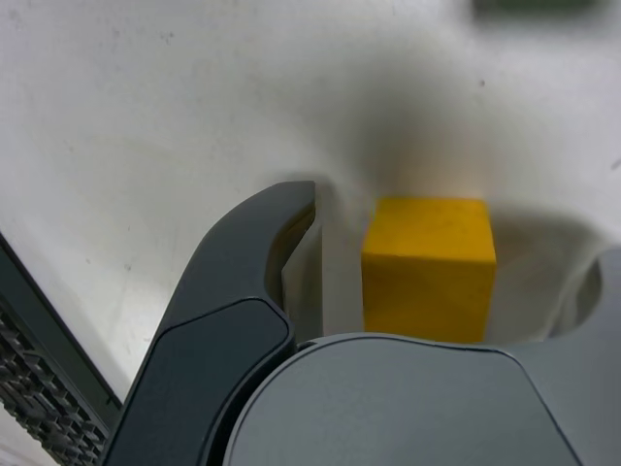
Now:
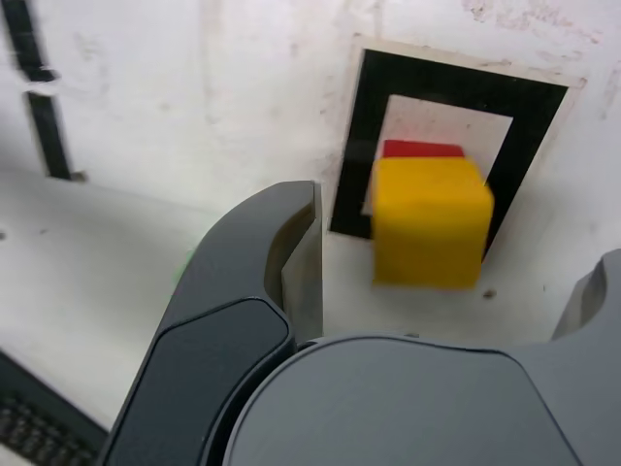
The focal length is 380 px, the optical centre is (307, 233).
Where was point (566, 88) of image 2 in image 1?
out of view
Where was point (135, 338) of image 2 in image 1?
[132, 71]
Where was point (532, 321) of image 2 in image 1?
out of view
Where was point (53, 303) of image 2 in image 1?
out of view
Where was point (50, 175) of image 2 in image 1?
out of view
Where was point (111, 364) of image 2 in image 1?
[56, 129]
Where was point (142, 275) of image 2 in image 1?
out of view
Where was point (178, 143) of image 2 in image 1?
out of view
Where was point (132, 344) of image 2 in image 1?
[120, 86]
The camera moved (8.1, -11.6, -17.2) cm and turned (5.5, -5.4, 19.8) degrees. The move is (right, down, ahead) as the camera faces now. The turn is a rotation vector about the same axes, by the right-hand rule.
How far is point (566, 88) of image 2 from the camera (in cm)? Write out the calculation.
Same point in image 1: out of view, so can't triangulate
Estimated depth ≈ 17.4 cm
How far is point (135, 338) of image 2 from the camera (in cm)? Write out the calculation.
Same point in image 1: (132, 71)
Lens distortion: small
Corrected for the turn = (132, 71) rotated by (-5.5, 5.4, -19.8) degrees = (142, 175)
Parallax in y = 175 - 338 = -163 px
Pixels from centre = 175 - 233 = -58 px
Depth = (focal length · move down - pixels from centre · move ahead) / parallax = (380 · (-11.6) - (-58) · (-17.2)) / (-163) = (-4408 - 997.6) / (-163) = -5405.6 / (-163) = 33.2 cm
